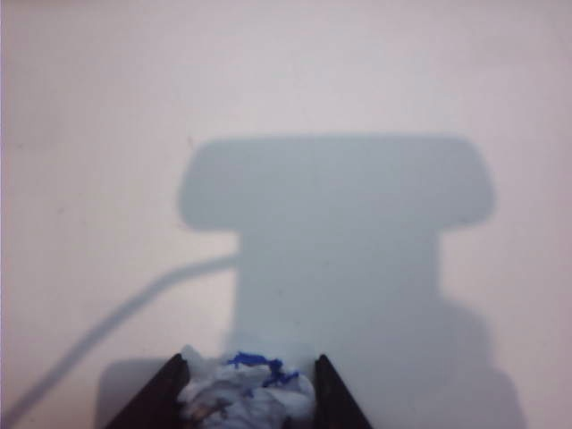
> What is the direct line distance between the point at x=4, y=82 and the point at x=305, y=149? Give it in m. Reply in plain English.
Around 0.088 m.
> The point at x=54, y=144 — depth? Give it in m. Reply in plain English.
0.114 m, roughly.
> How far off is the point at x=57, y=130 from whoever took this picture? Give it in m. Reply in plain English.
Looks like 0.115 m.
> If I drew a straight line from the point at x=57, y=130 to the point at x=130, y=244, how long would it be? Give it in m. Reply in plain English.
Somewhere around 0.039 m.
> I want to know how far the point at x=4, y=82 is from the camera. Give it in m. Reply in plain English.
It's 0.116 m away.
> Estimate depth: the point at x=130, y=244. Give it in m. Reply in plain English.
Around 0.111 m.
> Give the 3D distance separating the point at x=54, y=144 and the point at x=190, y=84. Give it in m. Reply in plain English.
They're about 0.042 m apart.
